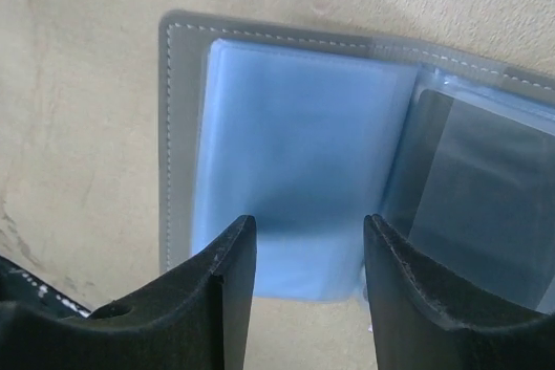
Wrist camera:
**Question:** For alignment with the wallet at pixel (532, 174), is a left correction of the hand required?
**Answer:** No.

